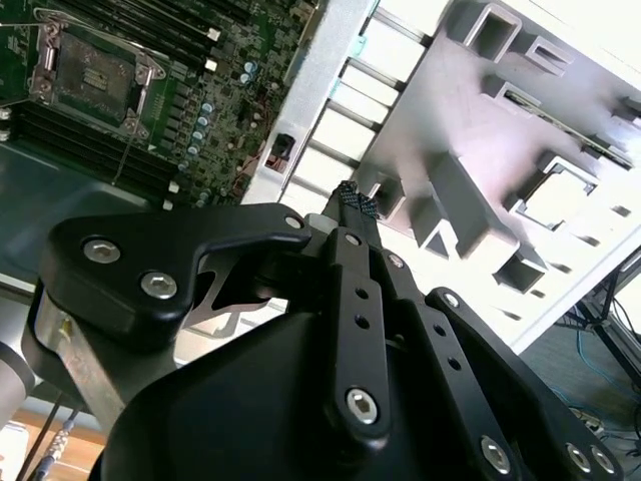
Could you estimate how far the open black-framed socket seen at (90, 75) is from the camera (centimetres)? Use a full sentence.
Looking through the camera, the open black-framed socket seen at (90, 75) is about 32.1 centimetres away.
Tell me the distance from the camera to the surface at (317, 46). I need it in centimetres. Use a full sentence.
The surface at (317, 46) is at a depth of 17.0 centimetres.
Seen from the camera, which is farther off, the surface at (101, 343) or the surface at (423, 233)? Use a full sentence.
Seen from the camera, of the surface at (101, 343) and the surface at (423, 233) the further one is the surface at (423, 233).
In terms of distance from the camera, does the surface at (629, 369) exceed the surface at (27, 248)?
Yes
What's the z-distance of the surface at (362, 208) from the camera (centimetres)? Use a full sentence.
From the lens, the surface at (362, 208) is about 15.6 centimetres away.
Tell me the distance from the viewpoint to the surface at (342, 271). I need it in centimetres. Use a full sentence.
The surface at (342, 271) is at a depth of 9.8 centimetres.
